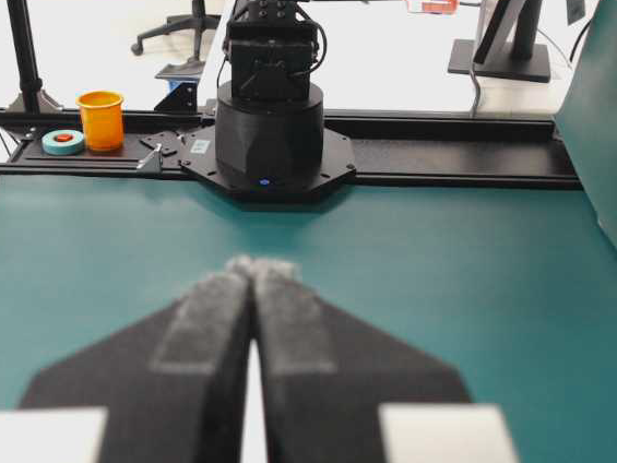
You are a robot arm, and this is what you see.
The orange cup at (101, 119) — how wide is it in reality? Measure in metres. 0.051
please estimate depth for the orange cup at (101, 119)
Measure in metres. 0.878
